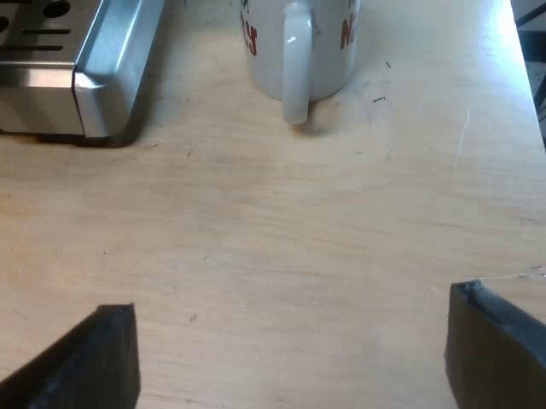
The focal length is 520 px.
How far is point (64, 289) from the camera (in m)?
0.30
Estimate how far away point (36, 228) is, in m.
0.33
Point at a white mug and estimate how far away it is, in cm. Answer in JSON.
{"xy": [299, 47], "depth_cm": 29.7}
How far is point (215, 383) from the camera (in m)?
0.27
